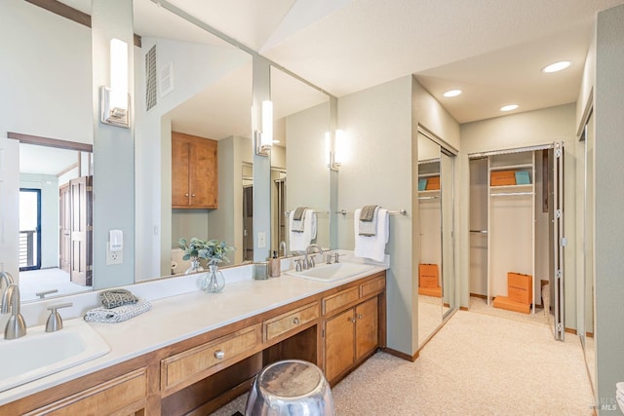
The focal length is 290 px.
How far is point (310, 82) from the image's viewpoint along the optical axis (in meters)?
2.72

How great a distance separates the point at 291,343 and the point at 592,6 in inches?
109

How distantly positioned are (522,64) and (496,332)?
2650 mm

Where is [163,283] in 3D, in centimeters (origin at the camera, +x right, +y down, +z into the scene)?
(-86, 43, 167)

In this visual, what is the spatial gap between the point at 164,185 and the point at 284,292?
0.98m

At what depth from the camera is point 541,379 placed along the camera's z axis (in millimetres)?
2264

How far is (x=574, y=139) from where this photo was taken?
312cm

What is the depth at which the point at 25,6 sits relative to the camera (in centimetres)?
128

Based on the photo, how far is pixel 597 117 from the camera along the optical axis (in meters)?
1.72

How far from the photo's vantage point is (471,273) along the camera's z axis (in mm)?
4234

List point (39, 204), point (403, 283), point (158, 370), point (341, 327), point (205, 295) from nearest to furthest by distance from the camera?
1. point (158, 370)
2. point (39, 204)
3. point (205, 295)
4. point (341, 327)
5. point (403, 283)

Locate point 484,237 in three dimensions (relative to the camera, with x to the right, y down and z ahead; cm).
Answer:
(246, 42, 414)

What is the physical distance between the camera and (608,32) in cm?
169

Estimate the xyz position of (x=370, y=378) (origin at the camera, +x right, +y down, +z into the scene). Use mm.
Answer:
(457, 1345, 2277)

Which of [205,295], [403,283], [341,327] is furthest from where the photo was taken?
[403,283]

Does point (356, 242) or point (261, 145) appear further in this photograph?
point (356, 242)

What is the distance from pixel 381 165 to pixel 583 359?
247 centimetres

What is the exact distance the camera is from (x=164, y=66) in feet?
5.75

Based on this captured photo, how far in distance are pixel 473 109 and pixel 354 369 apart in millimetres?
3070

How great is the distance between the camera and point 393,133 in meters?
2.64

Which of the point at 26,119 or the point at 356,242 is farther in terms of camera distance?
the point at 356,242

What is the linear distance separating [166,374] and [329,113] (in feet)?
8.49

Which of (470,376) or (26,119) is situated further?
(470,376)
